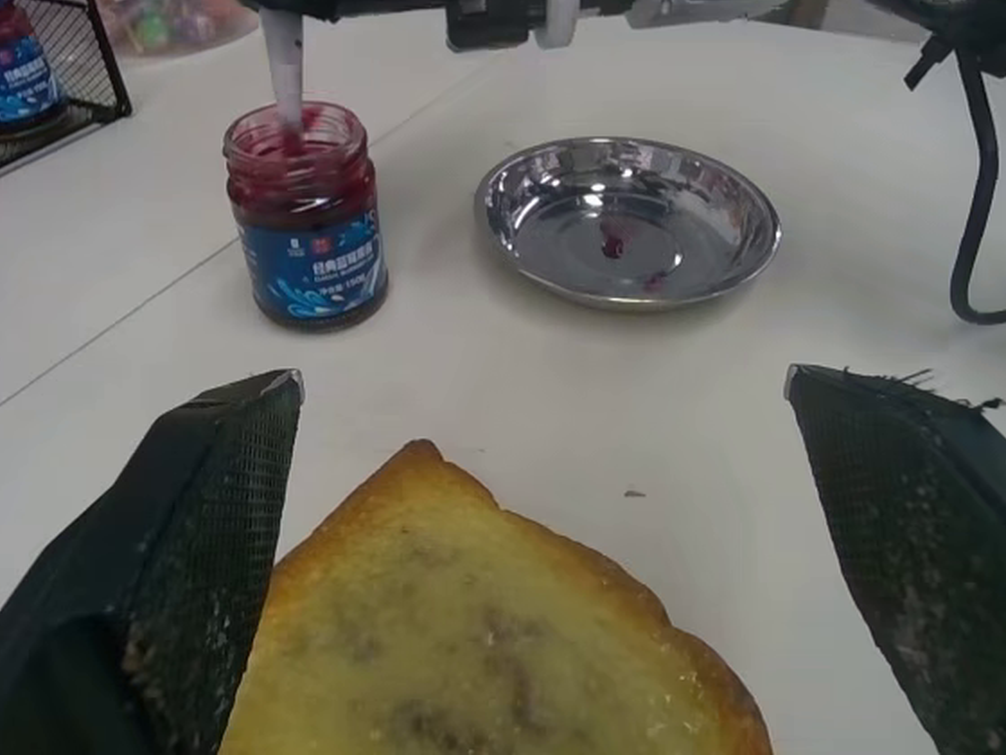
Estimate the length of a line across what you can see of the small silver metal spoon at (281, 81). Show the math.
True span ~ 4.0 cm
Edges: (281, 13), (281, 123)
Apparent span = 123 - 13 = 110 px
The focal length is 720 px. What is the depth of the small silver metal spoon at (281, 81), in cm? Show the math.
Distance = focal length * true span / apparent span = 720 * 4.0 / 110 = 26.2 cm
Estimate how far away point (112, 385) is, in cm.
28.2
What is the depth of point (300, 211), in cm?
26.2
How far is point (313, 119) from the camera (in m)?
0.277
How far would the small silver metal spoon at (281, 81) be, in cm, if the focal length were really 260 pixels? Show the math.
Distance = focal length * true span / apparent span = 260 * 4.0 / 110 = 9.5 cm
